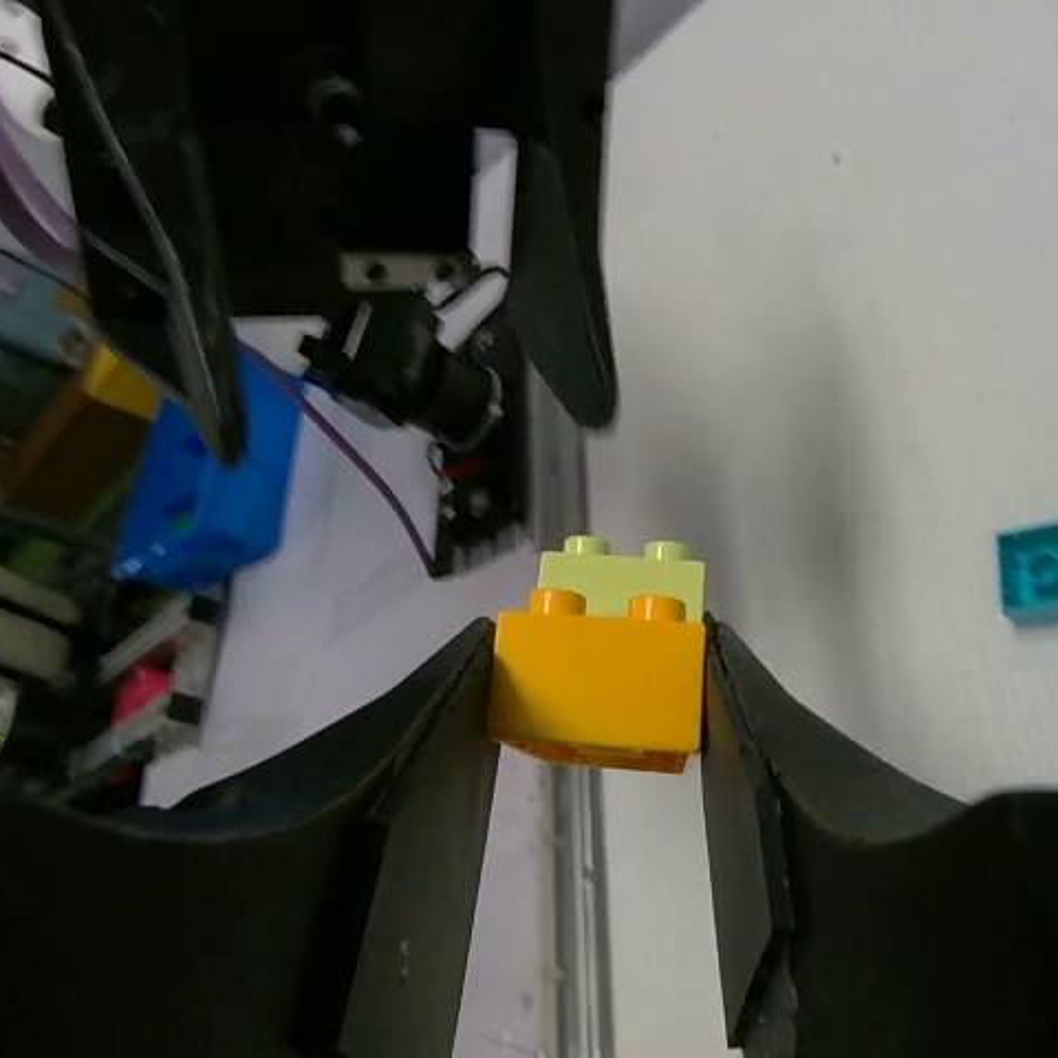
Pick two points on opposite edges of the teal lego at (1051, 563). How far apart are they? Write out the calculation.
Physical span ≈ 3.6 cm
Edges: (1047, 523), (1057, 621)
Span in pixels = √((1057 - 1047)² + (621 - 523)²) = 99 px
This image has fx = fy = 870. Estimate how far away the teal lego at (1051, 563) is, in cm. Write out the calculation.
Distance from the camera = focal length · physical span / span in pixels = 870 · 3.6 / 99 = 31.6 cm
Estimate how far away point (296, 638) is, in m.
0.767
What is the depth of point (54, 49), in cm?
17.7
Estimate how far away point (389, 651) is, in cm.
64.6
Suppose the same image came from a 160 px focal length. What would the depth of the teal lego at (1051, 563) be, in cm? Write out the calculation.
Distance from the camera = focal length · physical span / span in pixels = 160 · 3.6 / 99 = 5.8 cm
